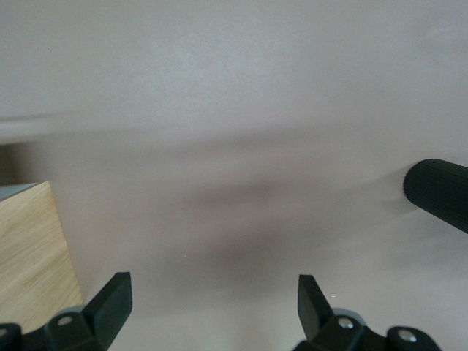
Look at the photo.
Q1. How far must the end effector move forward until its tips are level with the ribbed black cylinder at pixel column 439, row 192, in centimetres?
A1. 28.7

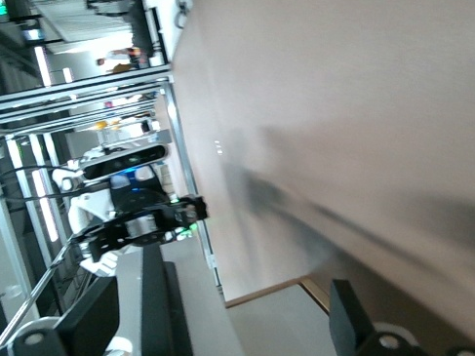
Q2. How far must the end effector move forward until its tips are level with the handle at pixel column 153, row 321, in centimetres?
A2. 7.7

